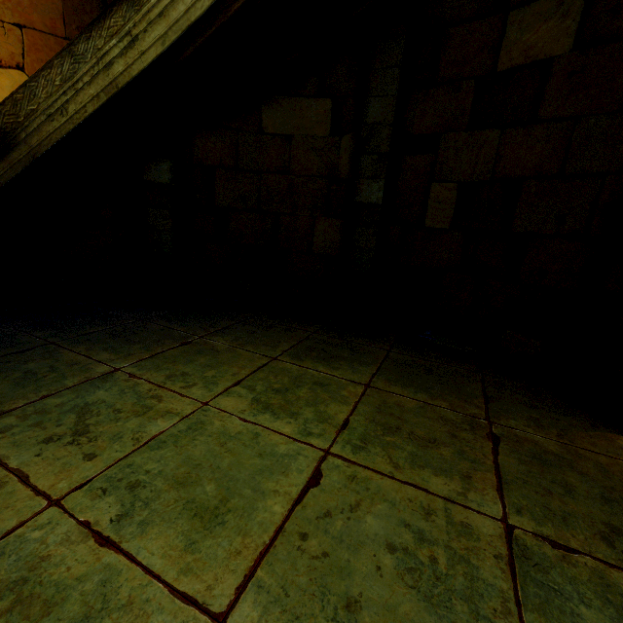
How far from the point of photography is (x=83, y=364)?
311cm

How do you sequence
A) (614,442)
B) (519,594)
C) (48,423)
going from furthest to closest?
(614,442) → (48,423) → (519,594)

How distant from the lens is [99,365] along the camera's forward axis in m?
3.12

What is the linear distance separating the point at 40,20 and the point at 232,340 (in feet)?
15.2

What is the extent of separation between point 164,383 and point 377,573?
2.29 meters

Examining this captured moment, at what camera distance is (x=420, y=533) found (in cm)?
169

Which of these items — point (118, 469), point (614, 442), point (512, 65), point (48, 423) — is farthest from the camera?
point (512, 65)

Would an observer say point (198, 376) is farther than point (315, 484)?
Yes

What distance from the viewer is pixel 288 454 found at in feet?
7.13

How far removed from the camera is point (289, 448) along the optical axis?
2.23 metres

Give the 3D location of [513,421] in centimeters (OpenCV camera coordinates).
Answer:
(183, 100, 282)

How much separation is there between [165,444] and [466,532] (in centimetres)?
194

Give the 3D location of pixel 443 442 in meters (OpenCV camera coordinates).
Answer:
(1.04, 1.03, 2.45)

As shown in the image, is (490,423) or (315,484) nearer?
(315,484)

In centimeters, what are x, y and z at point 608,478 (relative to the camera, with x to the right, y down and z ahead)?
(213, 119, 223)

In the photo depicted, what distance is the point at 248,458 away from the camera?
2105mm

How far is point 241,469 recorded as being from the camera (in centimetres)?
200

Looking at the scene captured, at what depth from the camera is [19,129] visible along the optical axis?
219 cm

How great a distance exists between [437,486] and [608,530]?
0.95 m

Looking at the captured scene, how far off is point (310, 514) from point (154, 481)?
3.10ft

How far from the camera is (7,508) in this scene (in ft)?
5.30

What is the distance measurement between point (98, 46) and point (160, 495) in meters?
3.16

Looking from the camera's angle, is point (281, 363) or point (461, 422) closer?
point (461, 422)
